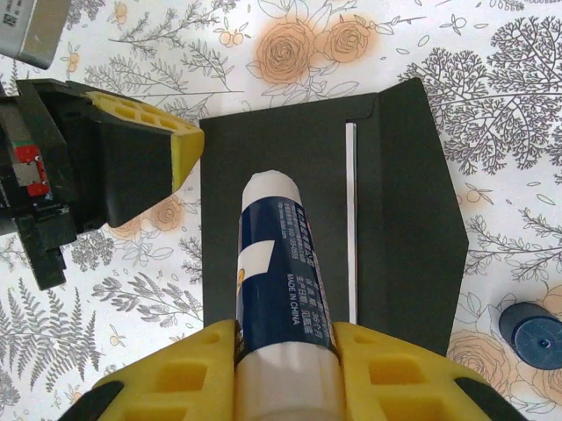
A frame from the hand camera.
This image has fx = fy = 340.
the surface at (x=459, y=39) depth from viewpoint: 19 cm
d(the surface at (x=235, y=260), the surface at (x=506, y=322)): 16 cm
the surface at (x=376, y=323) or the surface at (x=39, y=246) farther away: the surface at (x=376, y=323)
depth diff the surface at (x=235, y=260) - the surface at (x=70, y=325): -6 cm
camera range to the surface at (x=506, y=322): 17 cm
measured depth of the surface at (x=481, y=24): 19 cm
